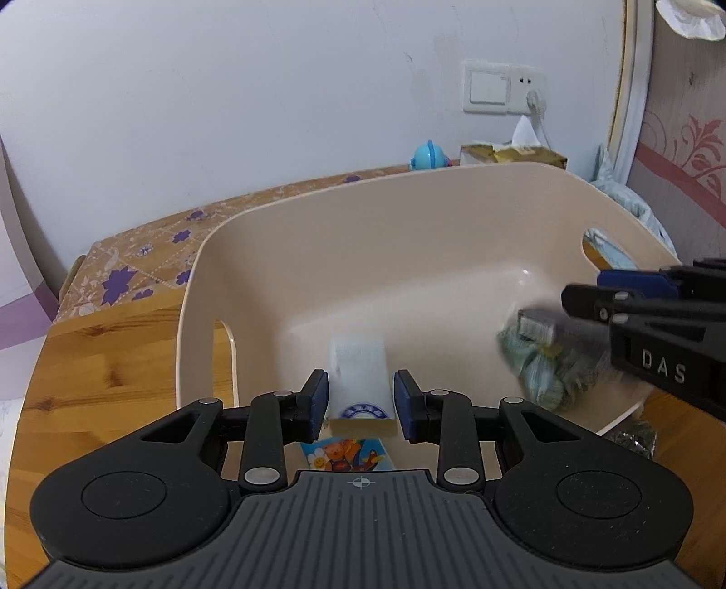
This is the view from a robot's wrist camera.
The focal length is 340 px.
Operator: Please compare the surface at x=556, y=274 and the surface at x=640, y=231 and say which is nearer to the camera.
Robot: the surface at x=640, y=231
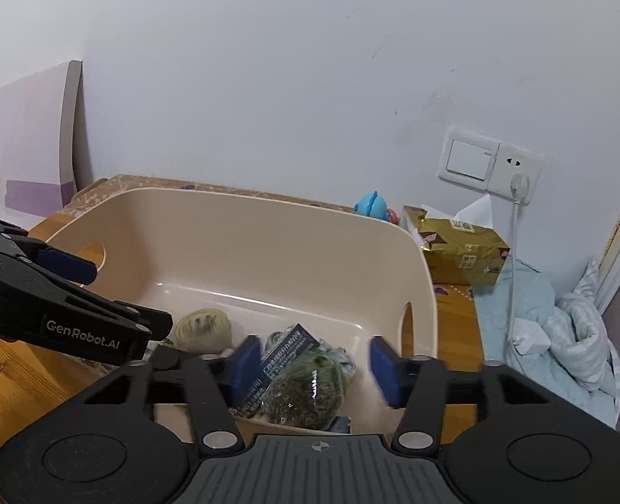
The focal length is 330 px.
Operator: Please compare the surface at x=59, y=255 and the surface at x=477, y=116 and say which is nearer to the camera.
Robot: the surface at x=59, y=255
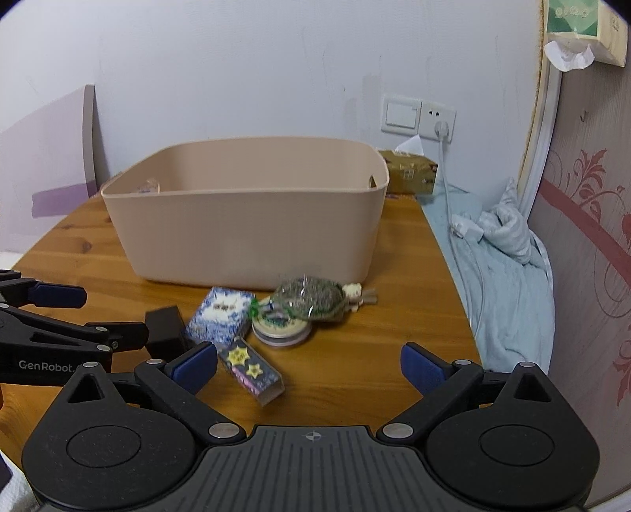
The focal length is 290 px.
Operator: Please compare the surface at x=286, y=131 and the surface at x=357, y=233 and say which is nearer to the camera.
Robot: the surface at x=357, y=233
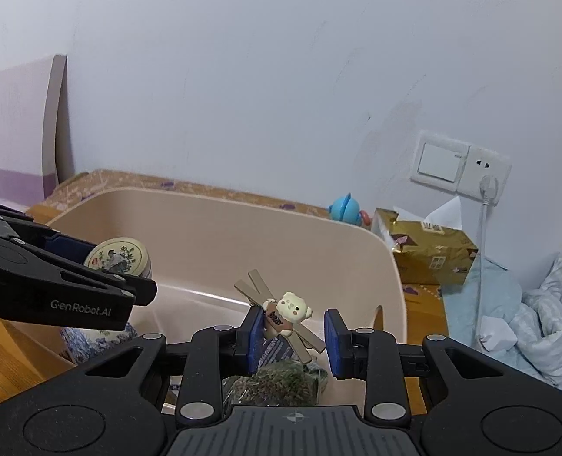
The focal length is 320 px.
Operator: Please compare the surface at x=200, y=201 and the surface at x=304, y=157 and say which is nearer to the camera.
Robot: the surface at x=200, y=201
